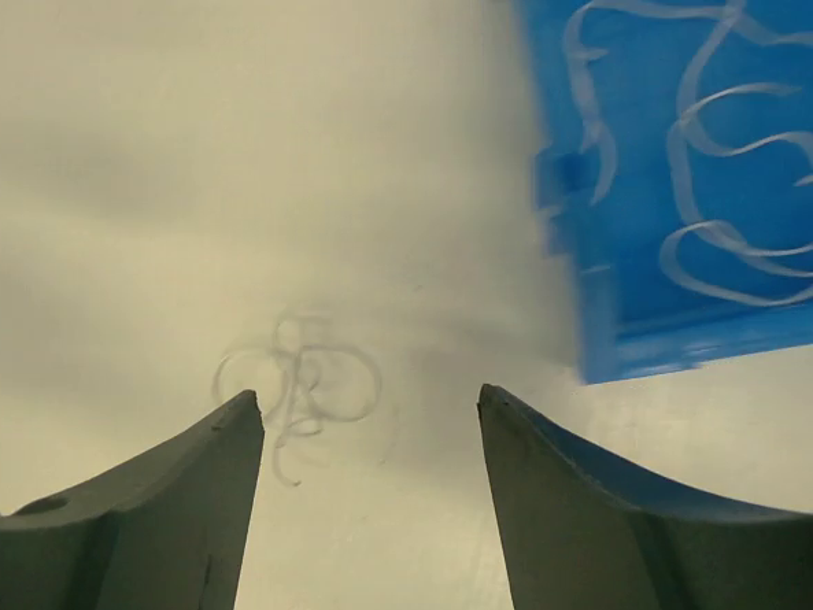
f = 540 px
Operator: What's the lateral misalignment of the blue bin at <676, 178> relative to the jaws?
Robot: Right: 13.8 cm.
Operator: How far forward is the blue bin at <676, 178>, measured from the fingertips along where the gripper points?
Robot: Around 12.8 cm.
